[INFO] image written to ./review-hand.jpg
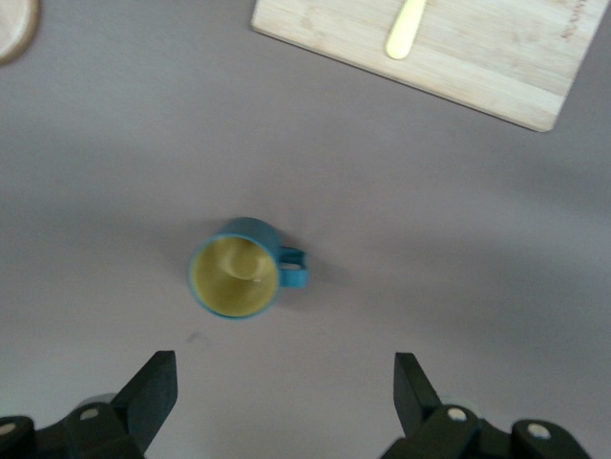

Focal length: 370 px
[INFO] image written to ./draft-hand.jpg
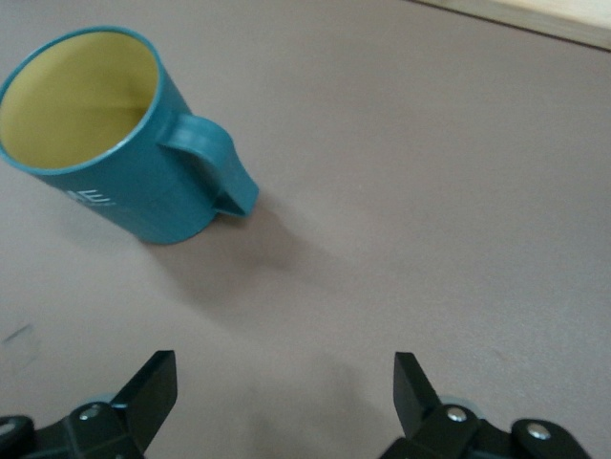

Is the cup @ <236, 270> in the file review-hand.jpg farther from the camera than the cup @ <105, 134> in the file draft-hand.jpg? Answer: Yes.
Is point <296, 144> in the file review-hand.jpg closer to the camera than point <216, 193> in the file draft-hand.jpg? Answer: No.
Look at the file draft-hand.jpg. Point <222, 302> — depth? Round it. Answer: 22 cm.
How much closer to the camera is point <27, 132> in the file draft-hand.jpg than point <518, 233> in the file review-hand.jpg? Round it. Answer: 25 cm.
